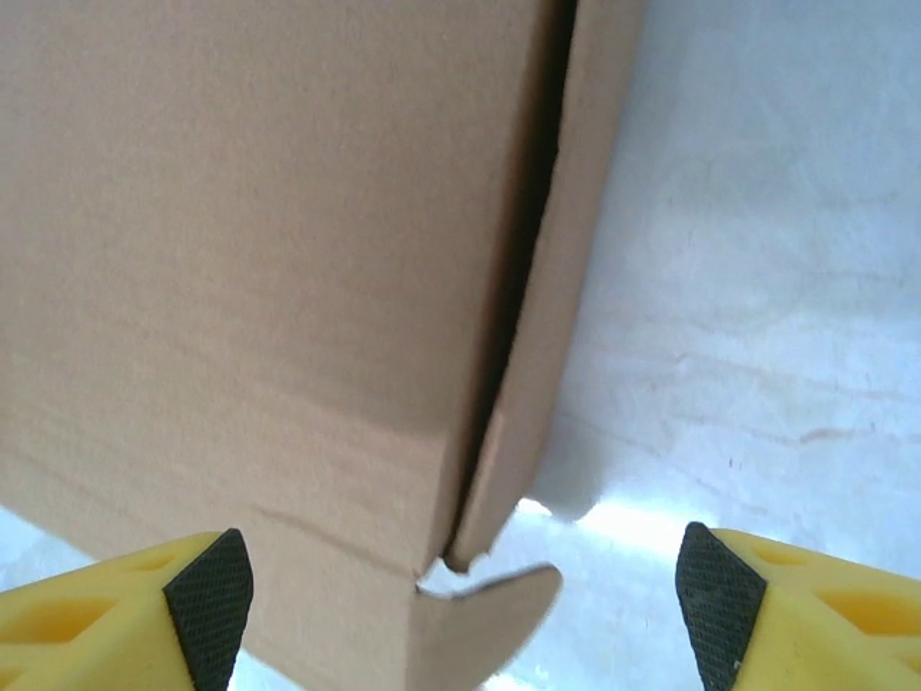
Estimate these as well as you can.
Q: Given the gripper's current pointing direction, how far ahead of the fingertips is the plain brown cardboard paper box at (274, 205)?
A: 8 cm
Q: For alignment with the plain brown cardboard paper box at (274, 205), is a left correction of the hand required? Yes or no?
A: yes
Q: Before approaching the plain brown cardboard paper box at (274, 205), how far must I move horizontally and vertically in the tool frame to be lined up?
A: 5 cm to the left; 4 cm up
